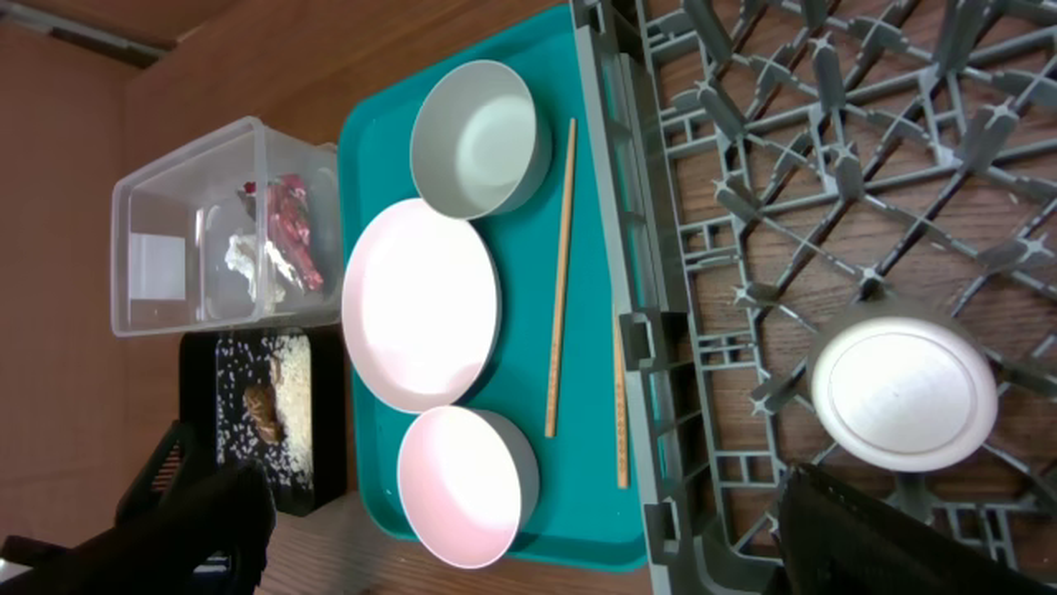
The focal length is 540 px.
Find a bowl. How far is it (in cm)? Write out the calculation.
Pixel: (483, 131)
Opposite edges: (481, 61), (481, 215)
Span in the image = 215 - 61 = 154 px
Real span ≈ 11.6 cm
Distance from the camera = focal length · real span / span in the image = 540 · 11.6 / 154 = 40.7 cm
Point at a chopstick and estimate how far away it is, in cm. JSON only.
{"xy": [570, 157], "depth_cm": 40.2}
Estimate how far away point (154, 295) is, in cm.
65.3
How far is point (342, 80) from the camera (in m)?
0.566
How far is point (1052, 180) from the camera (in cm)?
25.4
